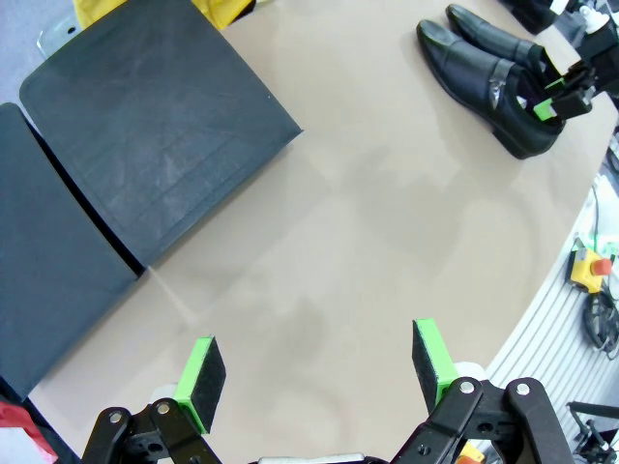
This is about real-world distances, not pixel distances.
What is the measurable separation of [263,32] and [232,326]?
400 mm

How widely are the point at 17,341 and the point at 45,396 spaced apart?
0.106m

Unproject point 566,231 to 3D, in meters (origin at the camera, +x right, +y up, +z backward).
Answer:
(0.429, 0.010, -0.483)

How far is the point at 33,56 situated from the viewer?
2.694 ft

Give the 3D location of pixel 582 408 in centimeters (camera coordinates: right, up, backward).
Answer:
(54.5, -34.3, -49.1)

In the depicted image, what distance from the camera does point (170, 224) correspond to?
322mm

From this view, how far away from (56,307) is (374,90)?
474mm

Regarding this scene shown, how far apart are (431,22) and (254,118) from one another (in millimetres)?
352

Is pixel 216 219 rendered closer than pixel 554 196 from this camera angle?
Yes

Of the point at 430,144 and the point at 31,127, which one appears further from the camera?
the point at 430,144

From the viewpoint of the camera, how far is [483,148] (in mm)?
474

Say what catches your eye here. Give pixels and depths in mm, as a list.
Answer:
- black stand (156, 126): 313 mm
- emergency-stop box (587, 270): 579 mm

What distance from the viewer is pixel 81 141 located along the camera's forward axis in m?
0.287

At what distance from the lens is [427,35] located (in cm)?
45.4

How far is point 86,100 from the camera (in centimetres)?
28.4

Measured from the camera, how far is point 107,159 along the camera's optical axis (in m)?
0.298

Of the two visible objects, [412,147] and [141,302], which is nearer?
[141,302]

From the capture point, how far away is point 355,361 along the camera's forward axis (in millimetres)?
395
